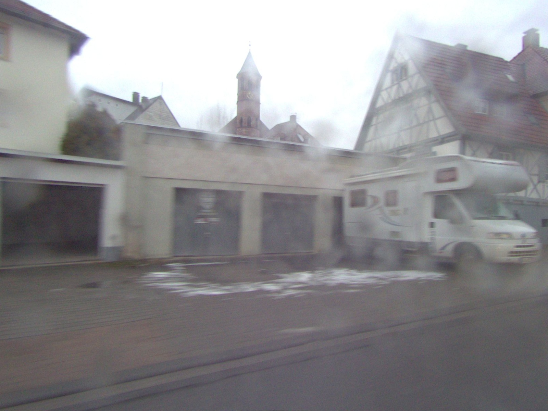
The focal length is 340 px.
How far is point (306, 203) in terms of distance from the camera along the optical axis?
13.1 meters

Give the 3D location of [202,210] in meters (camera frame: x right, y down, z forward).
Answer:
(-2.40, 0.16, 11.36)

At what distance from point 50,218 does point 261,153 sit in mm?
9038

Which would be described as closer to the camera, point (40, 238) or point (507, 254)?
point (507, 254)

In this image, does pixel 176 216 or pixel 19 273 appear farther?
pixel 176 216

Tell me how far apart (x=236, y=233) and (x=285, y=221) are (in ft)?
6.54

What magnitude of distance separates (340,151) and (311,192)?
2074 millimetres

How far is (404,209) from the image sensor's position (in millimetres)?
9906

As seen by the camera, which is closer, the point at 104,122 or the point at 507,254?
the point at 507,254

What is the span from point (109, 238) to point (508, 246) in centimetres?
1030

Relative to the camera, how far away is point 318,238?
42.8 feet

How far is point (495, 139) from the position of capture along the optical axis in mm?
14715

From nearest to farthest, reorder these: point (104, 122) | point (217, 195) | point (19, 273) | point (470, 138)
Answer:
1. point (19, 273)
2. point (217, 195)
3. point (470, 138)
4. point (104, 122)

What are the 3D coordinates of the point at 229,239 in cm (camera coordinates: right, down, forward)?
(-154, 115, 1176)

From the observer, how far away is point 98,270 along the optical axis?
8187 mm

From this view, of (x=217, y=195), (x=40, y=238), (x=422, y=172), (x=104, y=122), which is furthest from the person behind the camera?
(x=104, y=122)

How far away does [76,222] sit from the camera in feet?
47.5

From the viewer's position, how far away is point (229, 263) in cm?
991

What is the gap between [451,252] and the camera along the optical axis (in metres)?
8.60

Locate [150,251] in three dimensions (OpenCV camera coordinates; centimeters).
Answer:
(-380, 137, 1044)

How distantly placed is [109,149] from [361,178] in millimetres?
11454

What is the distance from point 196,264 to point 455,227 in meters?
6.97

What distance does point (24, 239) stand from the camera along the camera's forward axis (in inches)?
520
